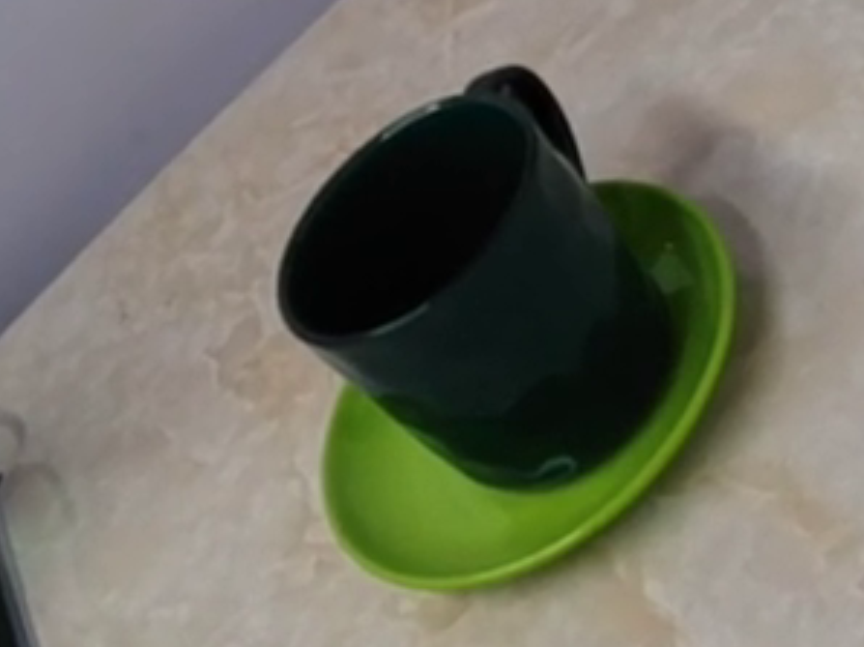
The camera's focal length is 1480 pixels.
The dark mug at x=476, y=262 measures 8.4cm across.
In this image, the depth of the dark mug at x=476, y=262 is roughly 36.6cm.
